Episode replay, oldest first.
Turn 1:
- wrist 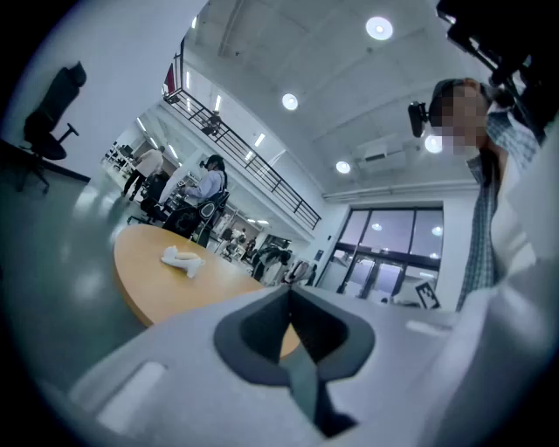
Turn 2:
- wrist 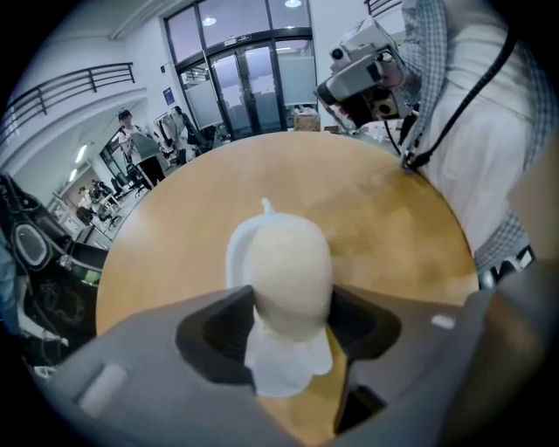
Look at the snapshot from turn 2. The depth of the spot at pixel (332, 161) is 0.3m.
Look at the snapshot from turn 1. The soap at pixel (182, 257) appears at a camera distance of 0.4m.
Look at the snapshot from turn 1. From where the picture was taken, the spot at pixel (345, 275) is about 3.3m away.
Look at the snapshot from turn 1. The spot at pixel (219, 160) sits 1.4m from the camera.
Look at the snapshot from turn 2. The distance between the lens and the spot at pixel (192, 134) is 2.4m.
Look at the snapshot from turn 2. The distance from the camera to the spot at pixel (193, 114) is 2.3m.
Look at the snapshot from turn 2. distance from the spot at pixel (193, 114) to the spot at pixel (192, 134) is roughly 0.5m
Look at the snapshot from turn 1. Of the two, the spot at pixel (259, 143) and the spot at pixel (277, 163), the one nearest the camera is the spot at pixel (277, 163).
